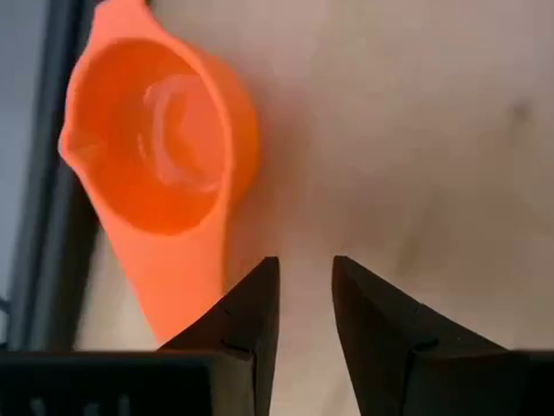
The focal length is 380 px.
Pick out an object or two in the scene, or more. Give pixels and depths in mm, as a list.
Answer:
- small orange measuring cup (161,150): 133 mm

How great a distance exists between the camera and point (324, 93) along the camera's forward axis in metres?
0.11

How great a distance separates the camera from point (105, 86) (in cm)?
11.8

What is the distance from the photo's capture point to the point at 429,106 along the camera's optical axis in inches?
3.99

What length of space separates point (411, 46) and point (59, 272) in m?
0.16

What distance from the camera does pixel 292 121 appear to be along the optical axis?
0.12 metres

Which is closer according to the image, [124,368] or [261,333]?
[124,368]

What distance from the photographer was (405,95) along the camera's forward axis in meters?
0.10

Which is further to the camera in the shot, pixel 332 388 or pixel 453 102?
pixel 332 388

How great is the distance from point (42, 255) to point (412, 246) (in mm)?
147

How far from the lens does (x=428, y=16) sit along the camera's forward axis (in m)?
0.10

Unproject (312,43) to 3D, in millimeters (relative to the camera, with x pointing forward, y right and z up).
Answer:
(111, 10, 49)

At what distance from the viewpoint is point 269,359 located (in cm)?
7.6

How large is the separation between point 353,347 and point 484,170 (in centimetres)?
5.7

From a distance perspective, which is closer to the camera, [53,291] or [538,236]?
[538,236]

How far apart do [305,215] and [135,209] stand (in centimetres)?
5.6

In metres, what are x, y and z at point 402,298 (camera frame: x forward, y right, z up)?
(0.076, 0.026, -0.019)

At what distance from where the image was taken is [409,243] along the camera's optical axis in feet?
0.36
